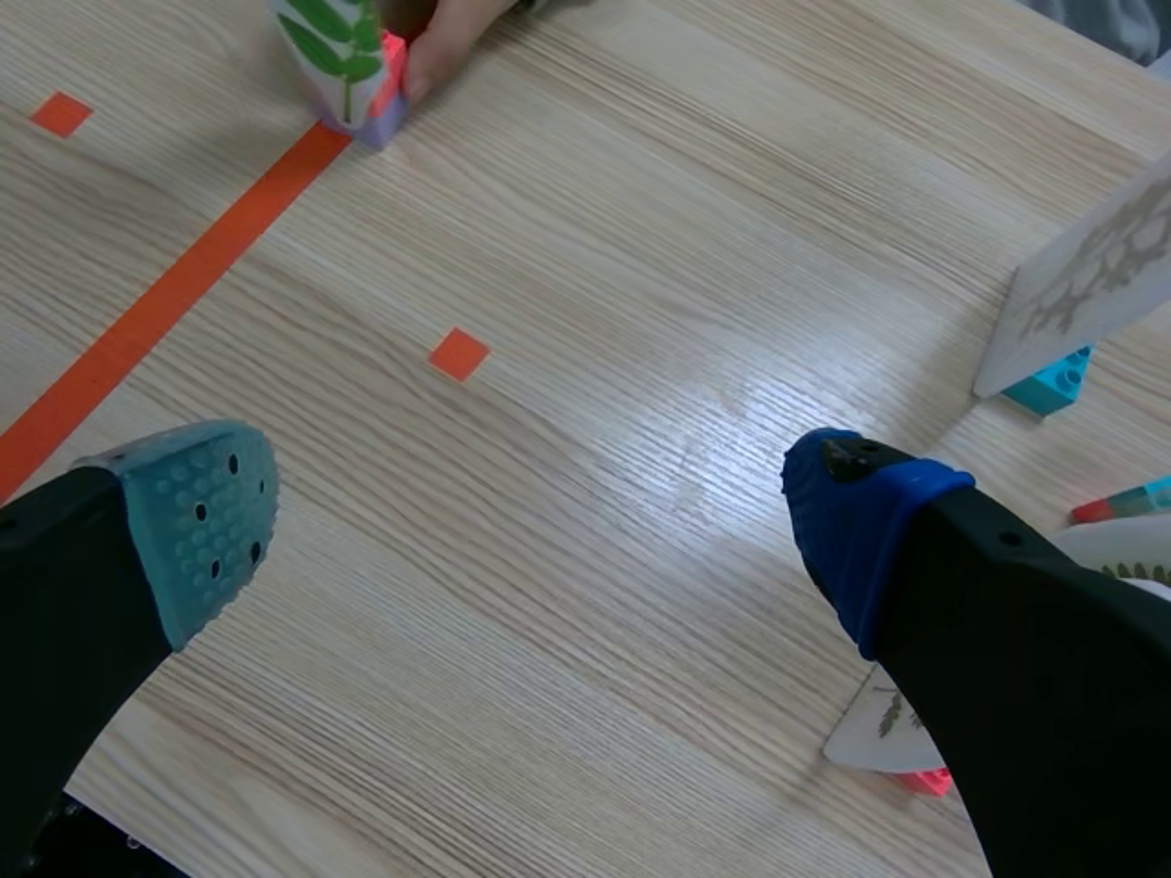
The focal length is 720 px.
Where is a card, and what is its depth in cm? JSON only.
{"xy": [335, 42], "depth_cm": 28.8}
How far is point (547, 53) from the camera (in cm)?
37.7
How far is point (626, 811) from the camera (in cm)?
25.9
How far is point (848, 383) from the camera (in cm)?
33.5
